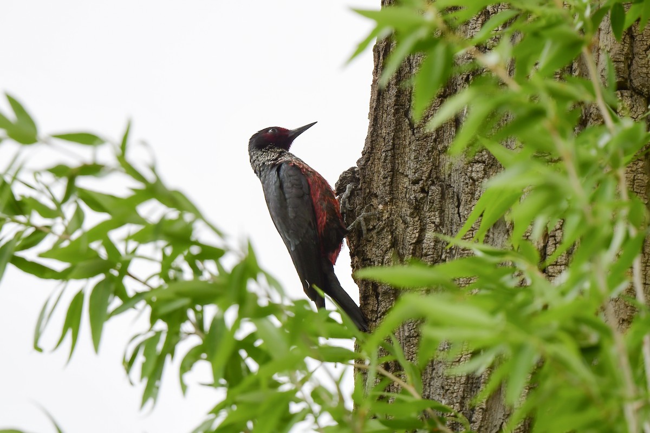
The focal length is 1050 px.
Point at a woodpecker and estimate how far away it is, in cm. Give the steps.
Pixel: (303, 215)
Edge pixels: (266, 128), (361, 330)
Apparent size = sqrt((361 - 266)^2 + (330 - 128)^2) = 223 px
Physical size: about 24.0 cm
Depth = focal length * physical size / apparent size = 1050 * 24.0 / 223 = 113.0 cm
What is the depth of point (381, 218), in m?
0.865
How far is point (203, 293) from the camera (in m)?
0.592
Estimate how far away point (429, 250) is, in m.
0.819
